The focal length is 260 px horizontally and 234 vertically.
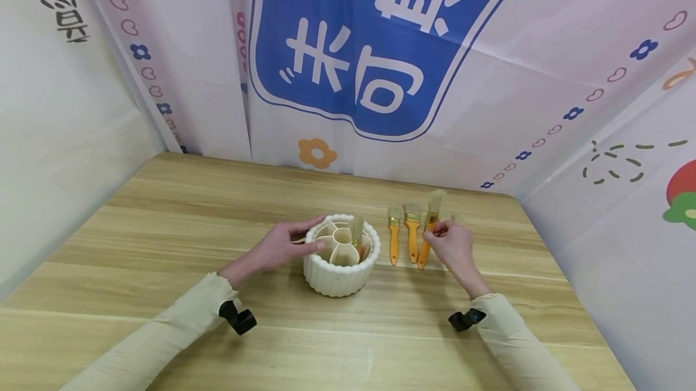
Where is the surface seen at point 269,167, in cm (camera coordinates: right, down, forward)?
(-23.2, -8.5, 69.9)

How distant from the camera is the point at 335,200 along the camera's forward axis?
636mm

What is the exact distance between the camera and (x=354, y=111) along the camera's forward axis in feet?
1.85

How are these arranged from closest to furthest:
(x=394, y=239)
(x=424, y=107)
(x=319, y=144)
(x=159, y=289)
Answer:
(x=159, y=289), (x=424, y=107), (x=394, y=239), (x=319, y=144)

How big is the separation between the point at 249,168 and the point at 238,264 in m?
0.40

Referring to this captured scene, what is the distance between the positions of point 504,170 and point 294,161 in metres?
0.56

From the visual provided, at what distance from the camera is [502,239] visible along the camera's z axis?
0.64 meters

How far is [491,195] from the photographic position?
773 mm

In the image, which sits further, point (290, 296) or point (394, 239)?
point (394, 239)

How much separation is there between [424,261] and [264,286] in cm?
32.0

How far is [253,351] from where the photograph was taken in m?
0.39

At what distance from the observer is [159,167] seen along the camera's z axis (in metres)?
0.63

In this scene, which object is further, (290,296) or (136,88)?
(136,88)

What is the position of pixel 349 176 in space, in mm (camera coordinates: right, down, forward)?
(-18, -62, 729)

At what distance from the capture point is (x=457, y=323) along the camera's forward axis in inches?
16.57

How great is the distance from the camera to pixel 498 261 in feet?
1.94

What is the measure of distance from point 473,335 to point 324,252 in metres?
0.31

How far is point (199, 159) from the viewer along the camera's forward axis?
2.229ft

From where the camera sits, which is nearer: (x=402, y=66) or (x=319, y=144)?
(x=402, y=66)

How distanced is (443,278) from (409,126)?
14.29 inches

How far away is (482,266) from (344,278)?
13.69 inches

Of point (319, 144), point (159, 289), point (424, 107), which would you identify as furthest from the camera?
point (319, 144)

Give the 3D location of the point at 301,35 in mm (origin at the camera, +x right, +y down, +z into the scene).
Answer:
(-101, -329, 481)
